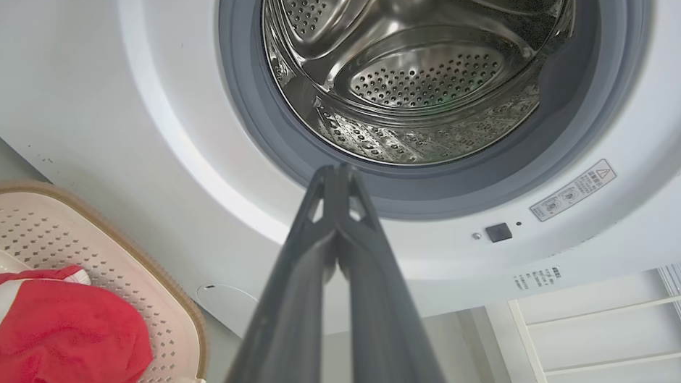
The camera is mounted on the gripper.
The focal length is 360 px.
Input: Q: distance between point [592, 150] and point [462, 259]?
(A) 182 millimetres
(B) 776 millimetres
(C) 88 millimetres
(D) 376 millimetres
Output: A
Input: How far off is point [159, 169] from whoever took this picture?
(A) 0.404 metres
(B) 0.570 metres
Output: A
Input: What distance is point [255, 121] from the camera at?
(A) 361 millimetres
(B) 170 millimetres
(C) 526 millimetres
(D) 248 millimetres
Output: A
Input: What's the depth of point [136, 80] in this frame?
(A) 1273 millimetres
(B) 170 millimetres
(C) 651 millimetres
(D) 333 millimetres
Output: D
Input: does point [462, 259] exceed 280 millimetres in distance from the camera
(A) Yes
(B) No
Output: A
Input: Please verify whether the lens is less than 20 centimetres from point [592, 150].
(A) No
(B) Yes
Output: A
